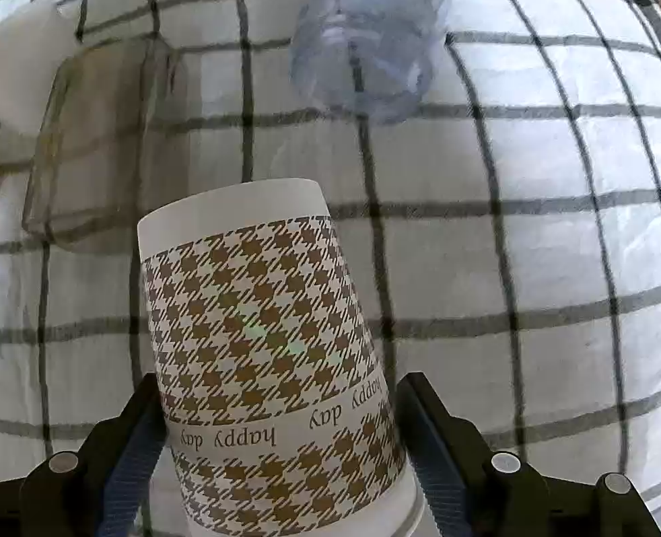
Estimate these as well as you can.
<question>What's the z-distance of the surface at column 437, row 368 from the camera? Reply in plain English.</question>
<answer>Depth: 6.8 inches.</answer>
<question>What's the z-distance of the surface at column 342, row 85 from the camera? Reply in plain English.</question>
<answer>Depth: 6.8 inches.</answer>
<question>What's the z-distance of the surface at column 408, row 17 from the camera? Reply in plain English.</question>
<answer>Depth: 5.8 inches.</answer>
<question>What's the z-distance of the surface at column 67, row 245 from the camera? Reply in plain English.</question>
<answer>Depth: 7.4 inches.</answer>
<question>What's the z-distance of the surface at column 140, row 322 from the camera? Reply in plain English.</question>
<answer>Depth: 7.1 inches.</answer>
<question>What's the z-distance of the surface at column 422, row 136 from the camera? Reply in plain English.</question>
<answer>Depth: 7.6 inches.</answer>
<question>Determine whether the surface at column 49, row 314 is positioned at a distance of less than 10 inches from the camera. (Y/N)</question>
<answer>Y</answer>
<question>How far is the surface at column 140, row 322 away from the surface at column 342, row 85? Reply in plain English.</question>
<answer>My estimate is 5.7 inches.</answer>
